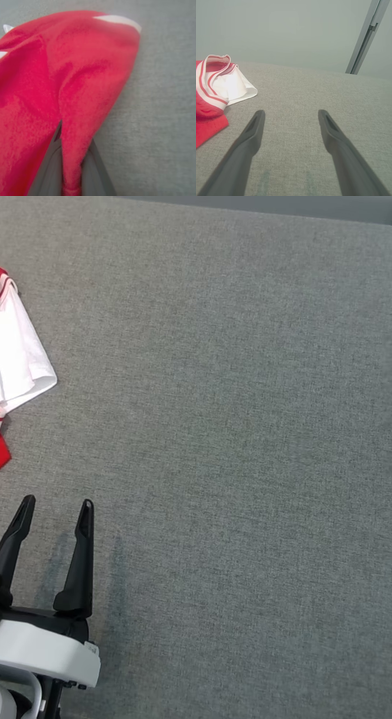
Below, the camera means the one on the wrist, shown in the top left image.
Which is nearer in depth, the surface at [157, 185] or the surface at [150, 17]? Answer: The surface at [157, 185]
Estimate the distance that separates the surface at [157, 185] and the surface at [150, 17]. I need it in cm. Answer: Approx. 13.4 cm
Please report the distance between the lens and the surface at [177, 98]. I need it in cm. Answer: Approx. 10.4 cm
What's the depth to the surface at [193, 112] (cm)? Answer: Approx. 9.9 cm
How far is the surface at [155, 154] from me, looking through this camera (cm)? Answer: Approx. 9.3 cm
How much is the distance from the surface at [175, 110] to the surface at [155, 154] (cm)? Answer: Approx. 3.3 cm
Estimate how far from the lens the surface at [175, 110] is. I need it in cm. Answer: Approx. 10.1 cm
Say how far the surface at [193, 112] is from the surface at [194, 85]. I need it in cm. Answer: Approx. 2.0 cm
